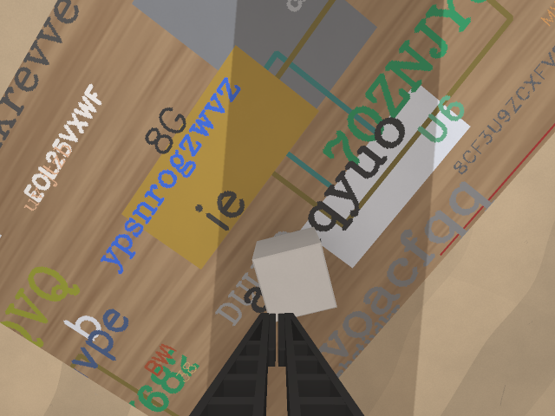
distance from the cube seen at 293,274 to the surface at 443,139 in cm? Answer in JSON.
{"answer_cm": 10.9}
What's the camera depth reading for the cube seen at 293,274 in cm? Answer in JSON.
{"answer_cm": 15.5}
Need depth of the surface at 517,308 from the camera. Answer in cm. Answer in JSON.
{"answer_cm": 19.4}
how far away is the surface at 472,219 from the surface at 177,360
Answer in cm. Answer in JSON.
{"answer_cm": 19.3}
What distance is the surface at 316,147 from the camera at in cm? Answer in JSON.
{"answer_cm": 17.8}
